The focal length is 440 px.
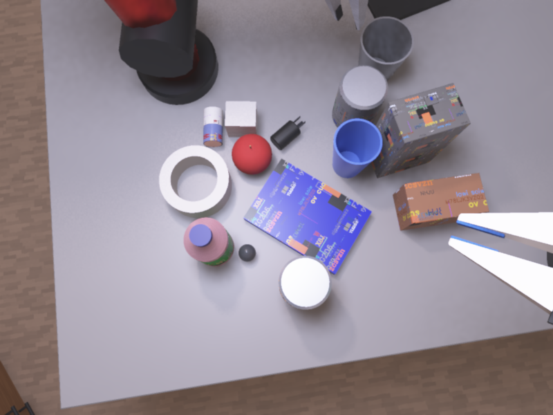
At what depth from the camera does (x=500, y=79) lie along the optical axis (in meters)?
0.79

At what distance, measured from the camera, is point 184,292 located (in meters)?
0.71

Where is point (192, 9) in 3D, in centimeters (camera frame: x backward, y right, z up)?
(-65.4, -12.5, 29.6)

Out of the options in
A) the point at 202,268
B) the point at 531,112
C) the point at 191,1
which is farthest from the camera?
the point at 531,112

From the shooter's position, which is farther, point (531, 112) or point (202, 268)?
point (531, 112)

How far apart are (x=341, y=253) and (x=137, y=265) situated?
1.098 ft

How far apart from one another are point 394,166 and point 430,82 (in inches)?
7.93

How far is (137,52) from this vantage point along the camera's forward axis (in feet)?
2.08

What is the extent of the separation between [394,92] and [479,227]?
494 mm

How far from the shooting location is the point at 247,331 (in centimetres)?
69.9

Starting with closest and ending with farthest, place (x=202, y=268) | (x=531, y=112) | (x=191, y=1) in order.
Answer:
(x=191, y=1)
(x=202, y=268)
(x=531, y=112)

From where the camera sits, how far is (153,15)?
590 mm

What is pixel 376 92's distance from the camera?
664mm

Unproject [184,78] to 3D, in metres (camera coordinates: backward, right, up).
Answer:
(-0.753, -0.157, 0.222)

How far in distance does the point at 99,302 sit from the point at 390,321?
0.47m

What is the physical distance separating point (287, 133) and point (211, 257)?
0.831 feet

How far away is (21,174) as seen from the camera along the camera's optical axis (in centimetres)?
159.4

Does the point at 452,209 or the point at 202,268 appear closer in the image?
the point at 452,209

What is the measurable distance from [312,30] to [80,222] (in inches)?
21.06

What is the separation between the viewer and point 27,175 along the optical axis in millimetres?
1594

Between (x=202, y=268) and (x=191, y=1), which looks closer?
(x=191, y=1)

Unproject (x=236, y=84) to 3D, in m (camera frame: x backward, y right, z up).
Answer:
(-0.788, -0.071, 0.222)

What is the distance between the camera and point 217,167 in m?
0.71
